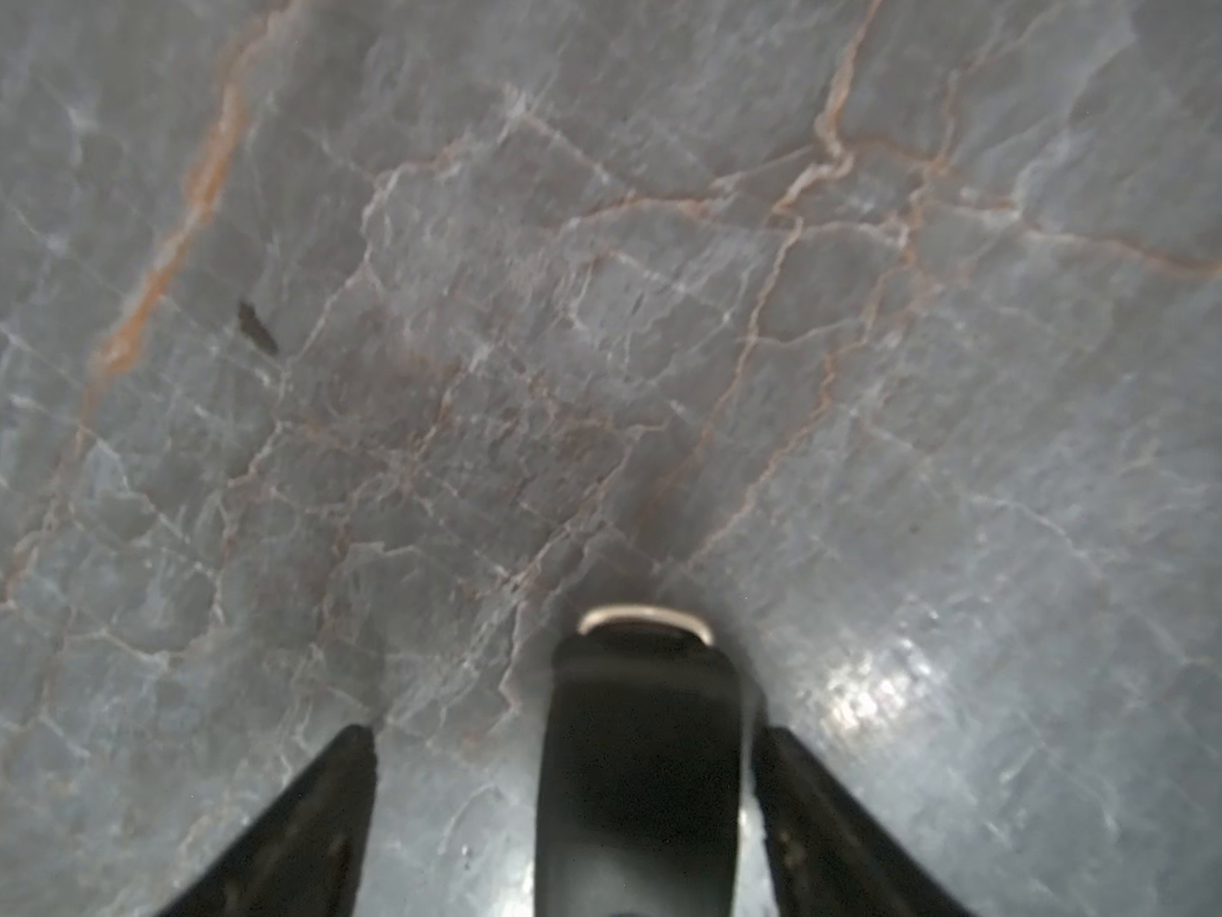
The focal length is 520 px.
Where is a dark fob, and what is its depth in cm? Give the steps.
Pixel: (638, 789)
Opposite edges: (542, 759), (740, 769)
Apparent span = √((740 - 542)² + (769 - 759)²) = 198 px
Actual span ≈ 3.1 cm
Distance = focal length · actual span / apparent span = 520 · 3.1 / 198 = 8.1 cm
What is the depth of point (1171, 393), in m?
0.086
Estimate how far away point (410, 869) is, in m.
0.104
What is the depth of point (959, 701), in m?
0.093
